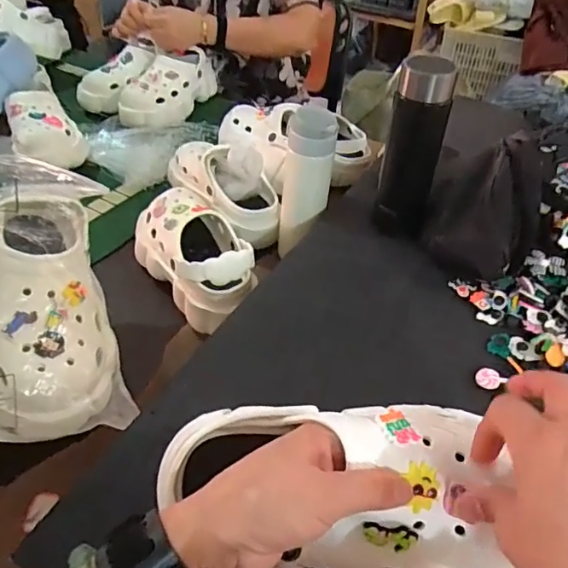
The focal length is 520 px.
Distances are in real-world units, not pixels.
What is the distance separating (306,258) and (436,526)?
36.5cm

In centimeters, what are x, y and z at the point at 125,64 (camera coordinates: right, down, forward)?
(-33.2, -46.1, 109.0)

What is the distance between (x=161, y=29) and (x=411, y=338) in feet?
2.754

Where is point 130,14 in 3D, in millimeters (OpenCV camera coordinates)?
(-322, -568, 1092)

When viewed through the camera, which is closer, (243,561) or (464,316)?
(243,561)

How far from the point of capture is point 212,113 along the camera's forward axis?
45.83 inches

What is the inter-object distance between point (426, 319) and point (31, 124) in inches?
29.32

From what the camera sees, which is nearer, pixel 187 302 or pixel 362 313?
pixel 362 313

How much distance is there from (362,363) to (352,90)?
961 millimetres

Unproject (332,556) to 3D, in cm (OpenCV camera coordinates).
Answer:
(3.0, 16.8, 32.0)

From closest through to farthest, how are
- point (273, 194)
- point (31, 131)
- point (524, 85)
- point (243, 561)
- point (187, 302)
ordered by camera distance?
point (243, 561) → point (187, 302) → point (273, 194) → point (31, 131) → point (524, 85)

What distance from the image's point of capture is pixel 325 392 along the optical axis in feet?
1.664

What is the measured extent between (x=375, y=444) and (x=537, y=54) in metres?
2.433

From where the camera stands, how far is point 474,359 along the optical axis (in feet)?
1.710

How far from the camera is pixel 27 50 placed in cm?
93.8

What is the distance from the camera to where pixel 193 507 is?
0.267m

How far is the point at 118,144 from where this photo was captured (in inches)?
38.62

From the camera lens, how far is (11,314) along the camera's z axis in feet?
1.563

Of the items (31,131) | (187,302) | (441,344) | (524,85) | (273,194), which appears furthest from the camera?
(524,85)

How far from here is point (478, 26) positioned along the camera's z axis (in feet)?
7.641

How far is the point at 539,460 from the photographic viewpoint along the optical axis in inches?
9.94

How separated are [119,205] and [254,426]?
0.642 meters

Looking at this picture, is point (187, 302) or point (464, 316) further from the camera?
point (187, 302)
